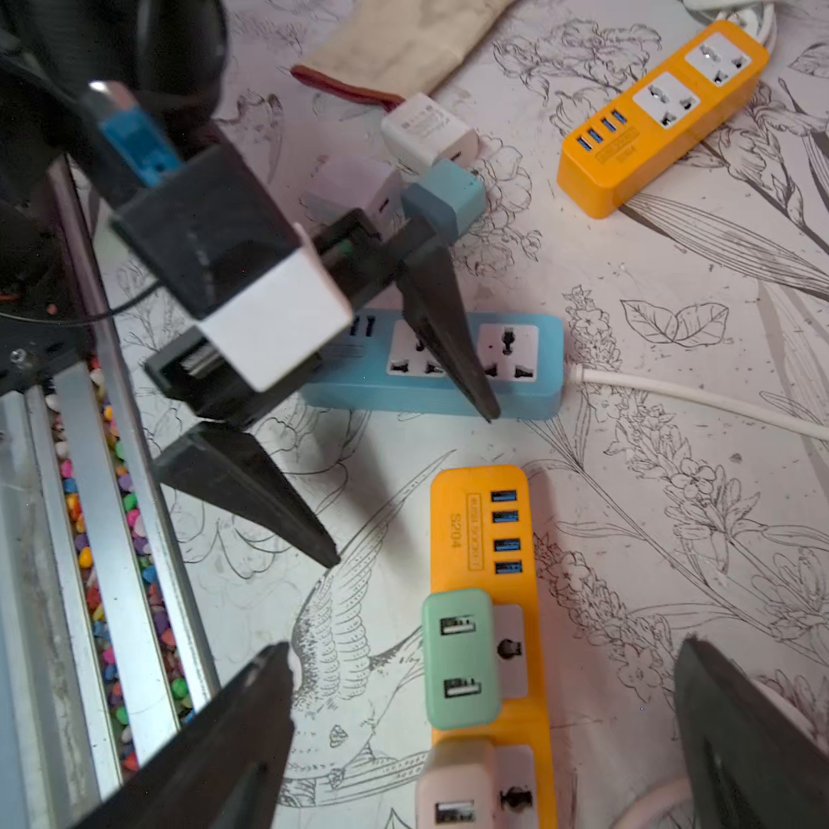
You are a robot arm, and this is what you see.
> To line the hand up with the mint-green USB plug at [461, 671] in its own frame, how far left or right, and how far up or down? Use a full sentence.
The in-plane displacement from the gripper axis to the mint-green USB plug at [461, 671] amounts to 0.9 centimeters left and 6.0 centimeters down.
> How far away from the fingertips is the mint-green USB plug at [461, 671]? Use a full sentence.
Measured from the fingertips, the mint-green USB plug at [461, 671] is 7.5 centimeters away.
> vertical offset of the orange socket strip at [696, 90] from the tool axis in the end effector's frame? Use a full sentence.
In gripper coordinates, the vertical delta from the gripper's pointing axis to the orange socket strip at [696, 90] is 12.7 centimeters up.
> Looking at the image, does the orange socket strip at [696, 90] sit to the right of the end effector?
yes
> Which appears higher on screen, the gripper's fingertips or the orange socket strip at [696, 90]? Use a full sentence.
In the photo, the orange socket strip at [696, 90] appears higher than the gripper's fingertips.
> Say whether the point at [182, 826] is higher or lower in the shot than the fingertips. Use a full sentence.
The point at [182, 826] is lower in the shot.
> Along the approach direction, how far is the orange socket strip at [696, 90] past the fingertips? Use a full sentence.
Along where the gripper points, the separation between its tips and the orange socket strip at [696, 90] is 31.3 centimeters.
